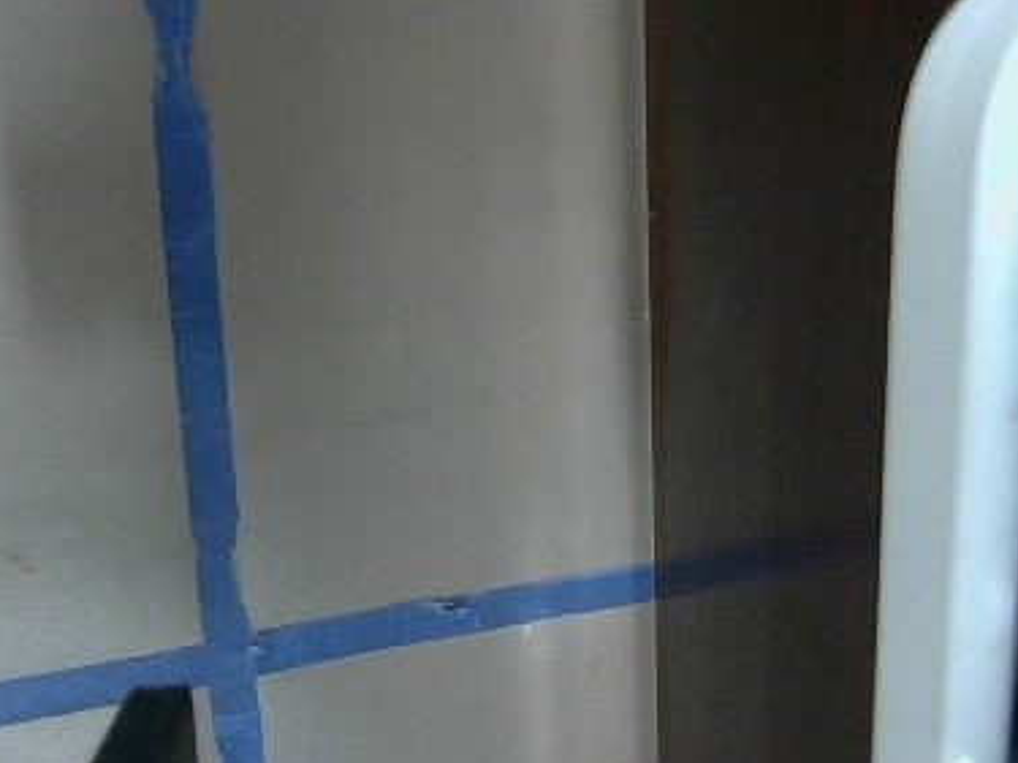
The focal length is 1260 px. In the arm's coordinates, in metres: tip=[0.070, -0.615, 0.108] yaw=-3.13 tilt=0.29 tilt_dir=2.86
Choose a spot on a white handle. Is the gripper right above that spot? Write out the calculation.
White handle: pixel (954, 419)
Going straight down, the gripper lands at: (373, 432)
Gap right in the picture ≈ 0.031 m
Gap up in the picture ≈ 0.047 m
Picture right, in the arm's axes = (cos(yaw), sin(yaw)) = (cos(-3.13), sin(-3.13)) = (-1.000, -0.012)
Picture up, in the arm's axes = (-sin(yaw), cos(yaw)) = (0.012, -1.000)
Move = gap right × picture right + gap up × picture up = 0.031 × (-1.000, -0.012) + 0.047 × (0.012, -1.000) = (-0.030, -0.047) m
Goal = tip + move = (0.070, -0.615) + (-0.030, -0.047) = (0.040, -0.662) m
Distance to move = √((-0.030)² + (-0.047)²) = 0.056 m
Lined up (within 0.02 m)? 0.056 ≥ 0.02, so no
